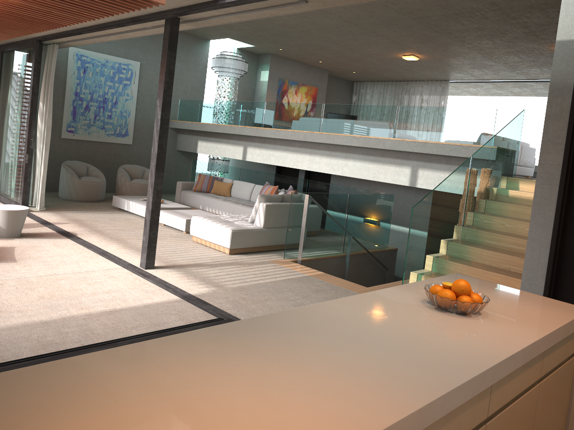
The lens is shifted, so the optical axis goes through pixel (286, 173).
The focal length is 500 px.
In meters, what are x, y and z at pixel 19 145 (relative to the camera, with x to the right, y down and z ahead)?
(-4.66, -0.49, 8.65)

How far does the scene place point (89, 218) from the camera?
8.52 m

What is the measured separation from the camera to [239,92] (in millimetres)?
14616

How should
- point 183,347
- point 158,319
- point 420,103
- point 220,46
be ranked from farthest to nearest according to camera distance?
point 420,103 > point 220,46 > point 158,319 > point 183,347

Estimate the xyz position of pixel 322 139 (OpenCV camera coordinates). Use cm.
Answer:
(66, -65, 935)

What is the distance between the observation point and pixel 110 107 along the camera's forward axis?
467 inches

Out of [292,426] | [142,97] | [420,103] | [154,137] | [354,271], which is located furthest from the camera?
[420,103]

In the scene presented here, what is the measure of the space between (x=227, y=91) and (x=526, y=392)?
475 inches

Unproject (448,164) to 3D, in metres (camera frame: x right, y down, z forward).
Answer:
(2.56, -0.15, 7.87)

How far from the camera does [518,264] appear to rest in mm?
5527

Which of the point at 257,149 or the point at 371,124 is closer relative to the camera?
the point at 371,124

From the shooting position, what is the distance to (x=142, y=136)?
12577mm

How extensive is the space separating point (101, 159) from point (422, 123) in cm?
767

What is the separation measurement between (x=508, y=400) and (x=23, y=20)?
6311 millimetres

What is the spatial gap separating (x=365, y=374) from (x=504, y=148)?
6167 millimetres

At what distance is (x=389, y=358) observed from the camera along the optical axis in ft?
5.85

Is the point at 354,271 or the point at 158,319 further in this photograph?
the point at 354,271

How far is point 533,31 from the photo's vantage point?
924 centimetres

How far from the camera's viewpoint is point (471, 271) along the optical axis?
5568mm

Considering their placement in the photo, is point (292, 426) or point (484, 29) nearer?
point (292, 426)

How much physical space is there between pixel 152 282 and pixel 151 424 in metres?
4.35

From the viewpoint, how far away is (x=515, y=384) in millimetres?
2090

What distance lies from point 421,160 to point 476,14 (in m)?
2.82
